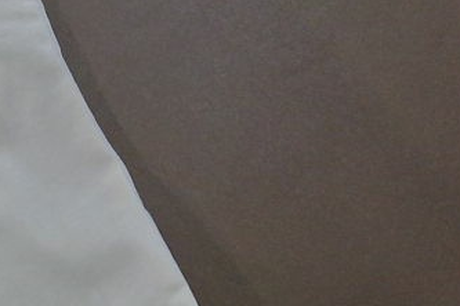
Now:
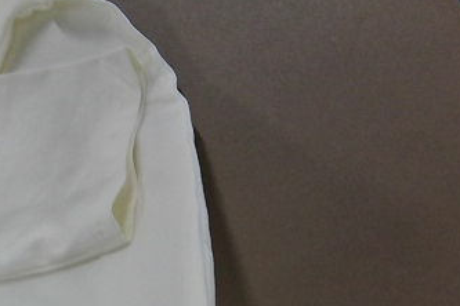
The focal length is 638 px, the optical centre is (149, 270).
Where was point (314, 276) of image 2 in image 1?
out of view
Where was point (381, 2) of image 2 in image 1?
out of view
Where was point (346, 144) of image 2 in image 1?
[404, 188]
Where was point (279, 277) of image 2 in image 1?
out of view
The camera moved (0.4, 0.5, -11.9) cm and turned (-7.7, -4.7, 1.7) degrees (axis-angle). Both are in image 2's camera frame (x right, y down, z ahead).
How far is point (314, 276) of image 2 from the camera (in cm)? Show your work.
Match in image 1: out of view, so can't triangulate
Depth ≈ 32.2 cm
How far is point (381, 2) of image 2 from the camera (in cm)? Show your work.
Match in image 1: out of view, so can't triangulate
Depth ≈ 32.0 cm
